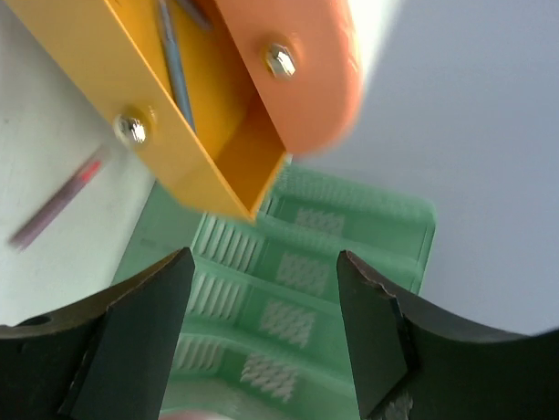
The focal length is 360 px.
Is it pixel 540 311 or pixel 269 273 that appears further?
pixel 269 273

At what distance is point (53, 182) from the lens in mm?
323

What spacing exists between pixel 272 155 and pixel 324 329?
12.14 inches

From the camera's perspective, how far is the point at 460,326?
0.237 feet

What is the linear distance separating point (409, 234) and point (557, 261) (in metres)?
0.18

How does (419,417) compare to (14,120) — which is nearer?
(419,417)

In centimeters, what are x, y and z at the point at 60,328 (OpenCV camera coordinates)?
(-4.2, 2.2, 6.7)

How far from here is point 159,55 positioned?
278 mm

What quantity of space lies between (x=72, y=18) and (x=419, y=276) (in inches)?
18.71

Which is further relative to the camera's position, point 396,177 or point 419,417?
point 396,177

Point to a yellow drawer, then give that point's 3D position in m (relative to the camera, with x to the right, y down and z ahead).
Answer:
(124,93), at (-0.094, -0.071, 0.218)

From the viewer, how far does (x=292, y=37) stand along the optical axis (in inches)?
8.87

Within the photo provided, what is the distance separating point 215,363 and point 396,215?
1.160 ft

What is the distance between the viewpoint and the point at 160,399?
0.11 metres

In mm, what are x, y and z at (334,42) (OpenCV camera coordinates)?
(33, -101, 218)

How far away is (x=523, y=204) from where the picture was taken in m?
0.49

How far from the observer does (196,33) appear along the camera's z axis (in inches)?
11.86

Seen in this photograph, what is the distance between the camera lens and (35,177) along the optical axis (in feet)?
1.01
